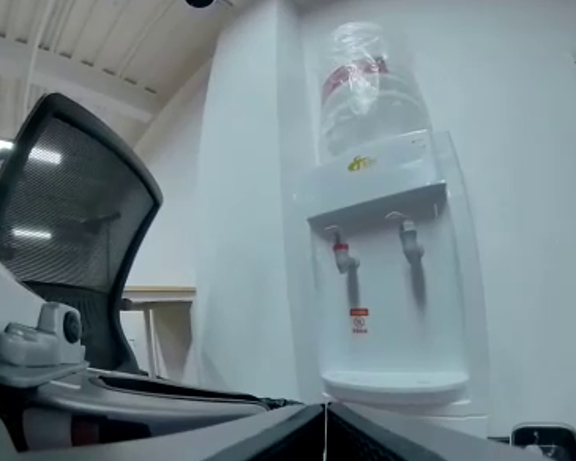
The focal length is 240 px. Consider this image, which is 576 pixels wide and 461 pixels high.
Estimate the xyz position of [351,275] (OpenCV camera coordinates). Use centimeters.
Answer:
(10.7, 7.5, 39.1)

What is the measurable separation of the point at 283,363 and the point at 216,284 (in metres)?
0.416

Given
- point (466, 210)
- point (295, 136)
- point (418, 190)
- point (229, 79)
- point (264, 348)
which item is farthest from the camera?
point (229, 79)

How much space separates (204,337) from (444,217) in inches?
37.37

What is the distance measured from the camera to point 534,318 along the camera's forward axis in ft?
1.314

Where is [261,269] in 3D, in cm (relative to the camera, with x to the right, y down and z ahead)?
(-8.7, 12.1, 75.7)

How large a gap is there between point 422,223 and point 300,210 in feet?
0.709

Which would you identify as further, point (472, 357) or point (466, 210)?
point (466, 210)

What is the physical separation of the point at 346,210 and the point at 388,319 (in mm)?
193

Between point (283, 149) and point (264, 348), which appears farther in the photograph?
point (283, 149)

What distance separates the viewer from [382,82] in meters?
0.458

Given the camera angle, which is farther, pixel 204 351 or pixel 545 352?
pixel 204 351

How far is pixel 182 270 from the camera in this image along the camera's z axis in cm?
150.5

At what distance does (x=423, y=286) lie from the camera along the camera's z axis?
31.1 cm

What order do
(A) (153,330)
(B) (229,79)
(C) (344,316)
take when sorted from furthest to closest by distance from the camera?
(A) (153,330)
(B) (229,79)
(C) (344,316)

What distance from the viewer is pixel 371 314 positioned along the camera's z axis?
351 mm

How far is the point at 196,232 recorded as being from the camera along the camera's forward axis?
1.074 meters

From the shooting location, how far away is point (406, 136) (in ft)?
1.158

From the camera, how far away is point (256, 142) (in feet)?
3.033

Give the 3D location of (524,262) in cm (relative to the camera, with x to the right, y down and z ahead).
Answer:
(64.3, 5.2, 45.8)

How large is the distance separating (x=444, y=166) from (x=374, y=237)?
0.155 m

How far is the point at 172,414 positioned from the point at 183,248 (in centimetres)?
160.0

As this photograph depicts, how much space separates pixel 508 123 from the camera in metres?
0.573
